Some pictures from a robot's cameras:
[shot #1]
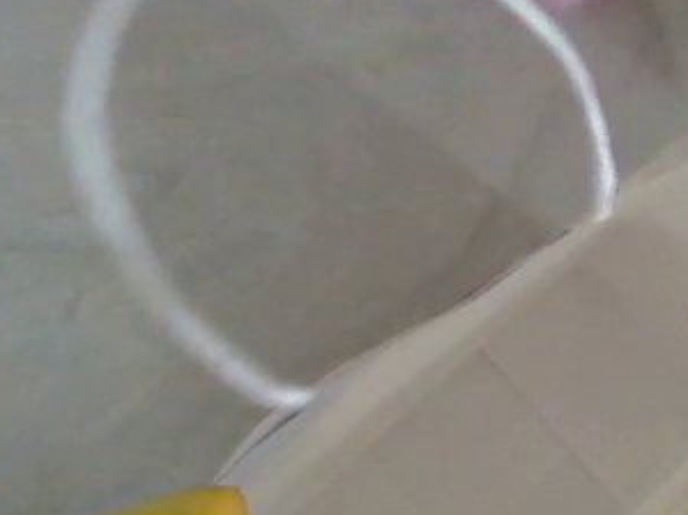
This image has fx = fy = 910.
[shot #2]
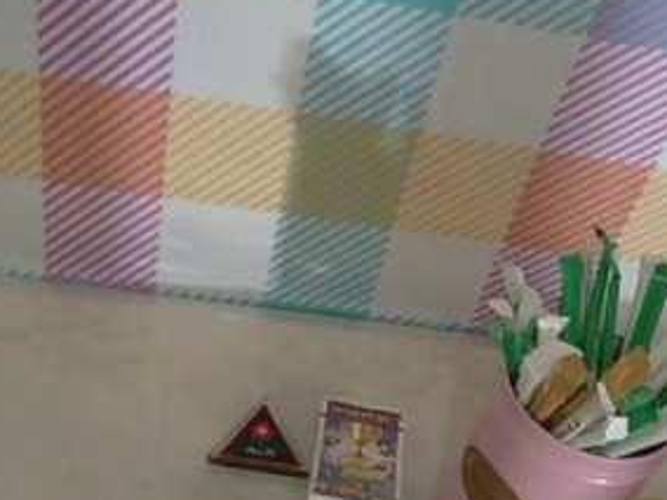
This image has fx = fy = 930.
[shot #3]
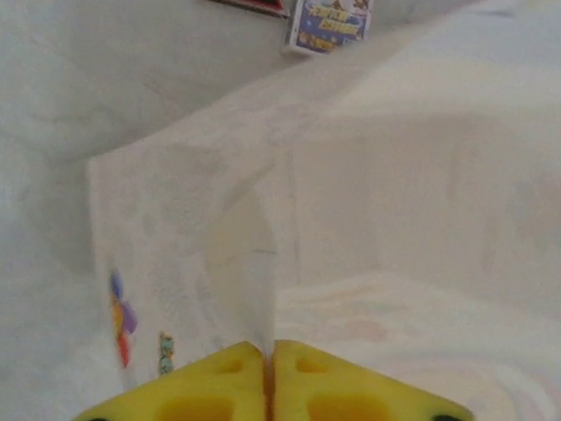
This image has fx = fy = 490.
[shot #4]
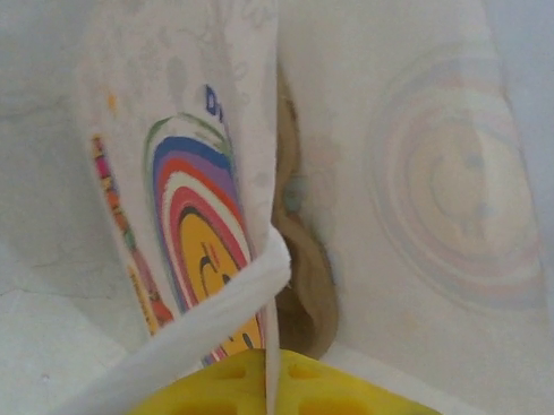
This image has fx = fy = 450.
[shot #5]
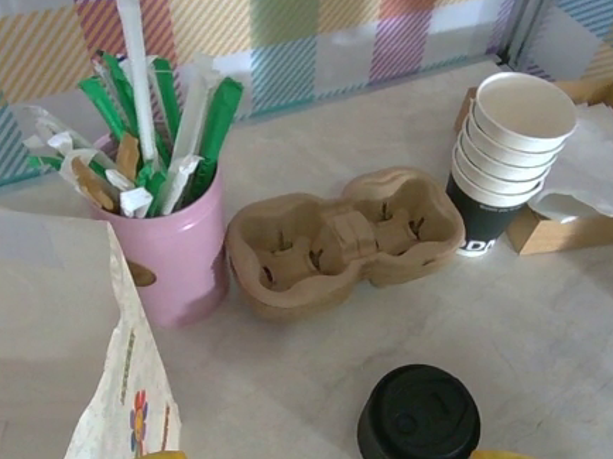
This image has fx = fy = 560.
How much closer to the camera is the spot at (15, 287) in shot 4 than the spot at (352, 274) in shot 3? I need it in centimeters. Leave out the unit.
4.7
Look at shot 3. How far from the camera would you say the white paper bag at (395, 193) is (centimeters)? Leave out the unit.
32.1
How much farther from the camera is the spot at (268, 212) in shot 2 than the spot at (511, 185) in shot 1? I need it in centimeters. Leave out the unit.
25.2
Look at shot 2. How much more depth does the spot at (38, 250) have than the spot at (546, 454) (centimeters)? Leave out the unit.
23.2
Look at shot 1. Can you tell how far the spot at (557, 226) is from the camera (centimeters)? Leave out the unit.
44.5
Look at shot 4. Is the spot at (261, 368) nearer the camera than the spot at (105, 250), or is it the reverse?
spot at (261, 368)
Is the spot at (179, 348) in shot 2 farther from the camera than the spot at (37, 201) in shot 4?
Yes
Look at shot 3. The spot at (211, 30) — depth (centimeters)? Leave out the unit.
32.9
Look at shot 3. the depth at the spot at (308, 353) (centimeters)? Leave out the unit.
8.4
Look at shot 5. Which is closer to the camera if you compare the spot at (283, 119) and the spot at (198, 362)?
spot at (198, 362)
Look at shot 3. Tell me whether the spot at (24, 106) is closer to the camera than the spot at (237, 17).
Yes
